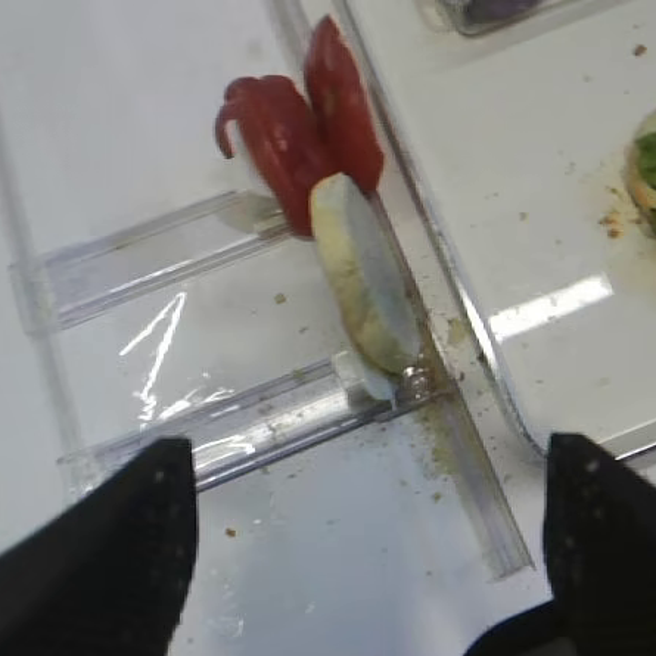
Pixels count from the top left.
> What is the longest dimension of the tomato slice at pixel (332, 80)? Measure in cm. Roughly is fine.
close to 8cm
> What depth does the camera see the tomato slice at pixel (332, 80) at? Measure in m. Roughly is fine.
I'd estimate 0.32m.
